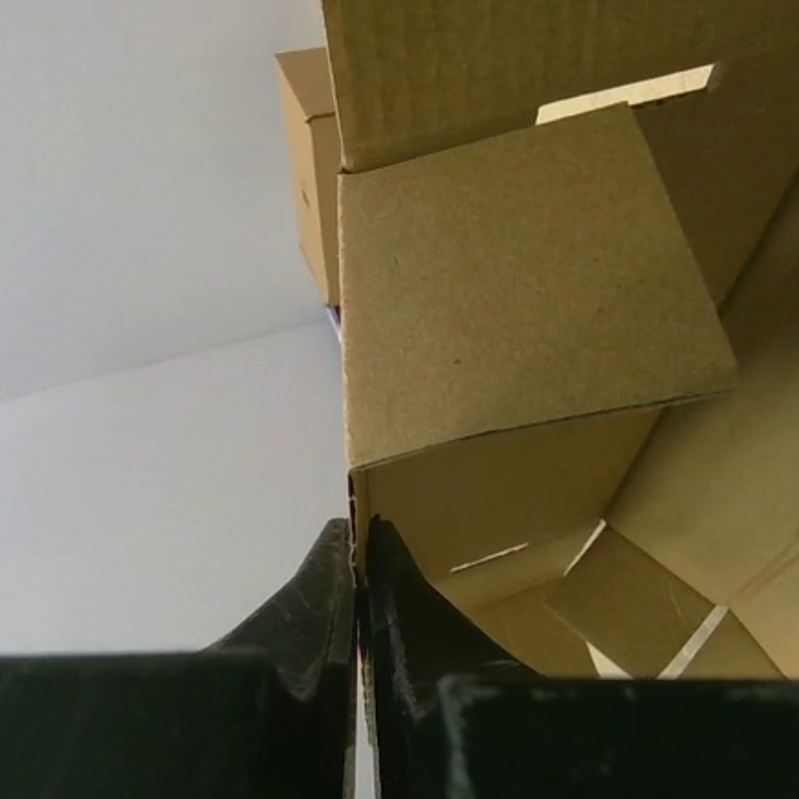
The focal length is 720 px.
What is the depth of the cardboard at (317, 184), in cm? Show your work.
Actual span ≈ 19.9 cm
Endpoints: (301, 52), (333, 305)
Span in pixels = √((333 - 301)² + (305 - 52)²) = 255 px
Distance from the camera = focal length · actual span / span in pixels = 720 · 19.9 / 255 = 56.2 cm
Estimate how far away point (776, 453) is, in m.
0.194
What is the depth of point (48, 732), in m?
0.032
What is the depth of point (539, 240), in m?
0.111
